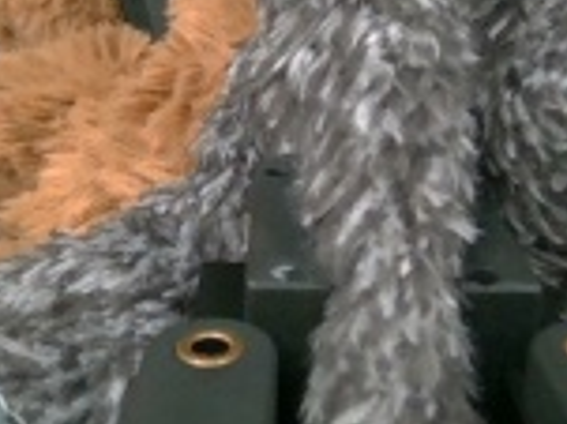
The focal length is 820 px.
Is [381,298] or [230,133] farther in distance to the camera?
[230,133]

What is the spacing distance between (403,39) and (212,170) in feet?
0.119

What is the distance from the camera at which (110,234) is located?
4.28 inches

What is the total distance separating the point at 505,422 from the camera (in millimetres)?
78

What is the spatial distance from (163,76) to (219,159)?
7.4 cm

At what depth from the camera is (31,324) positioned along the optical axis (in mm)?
93

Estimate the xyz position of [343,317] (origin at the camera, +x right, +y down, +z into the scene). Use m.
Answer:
(0.006, 0.010, 0.076)

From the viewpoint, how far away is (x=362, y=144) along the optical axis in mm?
81

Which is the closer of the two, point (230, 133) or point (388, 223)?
point (388, 223)

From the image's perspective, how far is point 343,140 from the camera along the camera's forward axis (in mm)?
83

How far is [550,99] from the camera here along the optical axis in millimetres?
102

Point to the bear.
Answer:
[20,140]

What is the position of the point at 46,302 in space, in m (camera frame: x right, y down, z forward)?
(-0.028, 0.010, 0.096)

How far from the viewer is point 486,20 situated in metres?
0.100

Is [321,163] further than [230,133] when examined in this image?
No

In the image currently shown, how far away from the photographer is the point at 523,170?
100 millimetres

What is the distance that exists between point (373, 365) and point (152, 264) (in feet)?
0.131
